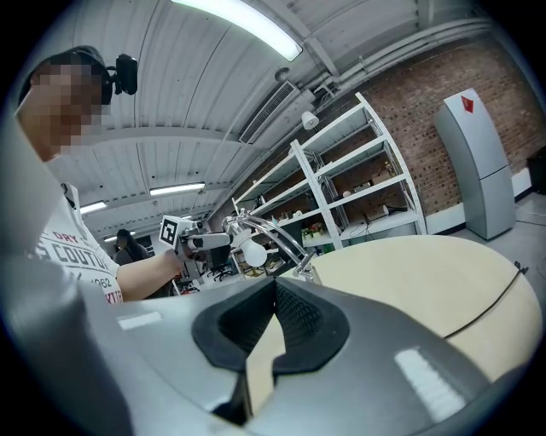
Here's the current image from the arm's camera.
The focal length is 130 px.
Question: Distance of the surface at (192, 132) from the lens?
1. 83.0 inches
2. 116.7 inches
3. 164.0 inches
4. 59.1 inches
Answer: 4

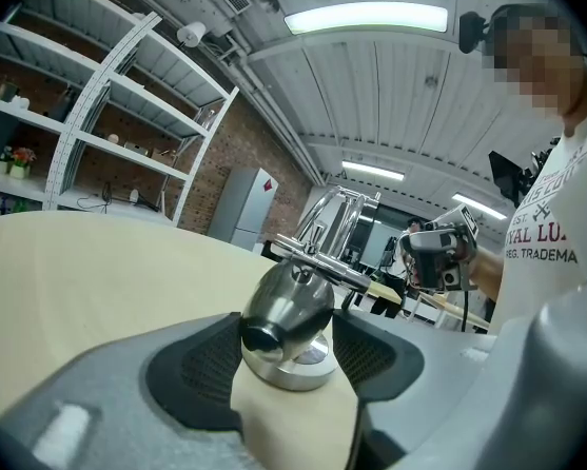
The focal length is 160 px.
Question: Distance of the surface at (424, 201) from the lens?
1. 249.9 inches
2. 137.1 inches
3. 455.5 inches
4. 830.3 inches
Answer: 2

